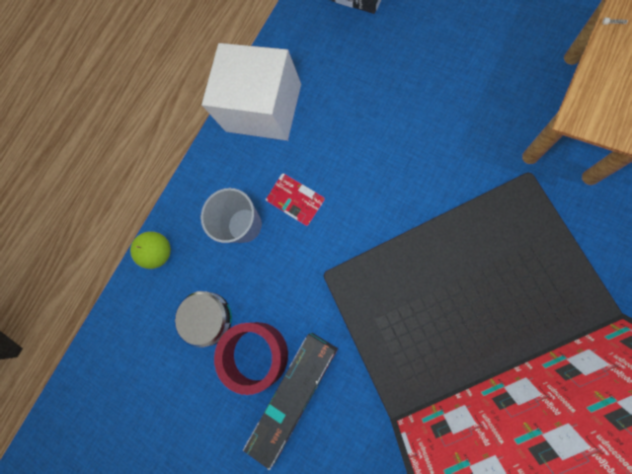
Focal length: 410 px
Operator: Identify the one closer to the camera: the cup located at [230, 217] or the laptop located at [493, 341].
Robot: The laptop
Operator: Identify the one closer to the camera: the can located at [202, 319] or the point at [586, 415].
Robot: The point at [586, 415]
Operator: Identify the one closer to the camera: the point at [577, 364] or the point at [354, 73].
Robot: The point at [577, 364]
